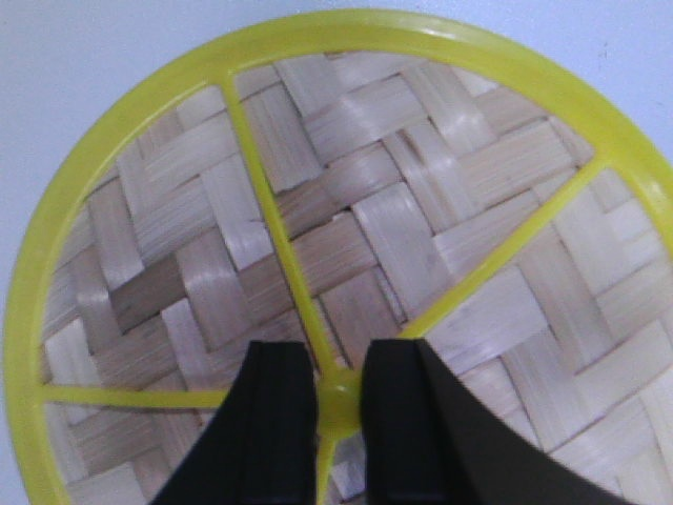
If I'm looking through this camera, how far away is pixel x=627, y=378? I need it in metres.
0.131 m
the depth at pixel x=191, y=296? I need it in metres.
0.134 m
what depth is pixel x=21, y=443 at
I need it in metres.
0.142 m
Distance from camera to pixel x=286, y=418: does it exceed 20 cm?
no
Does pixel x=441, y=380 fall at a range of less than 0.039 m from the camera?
no
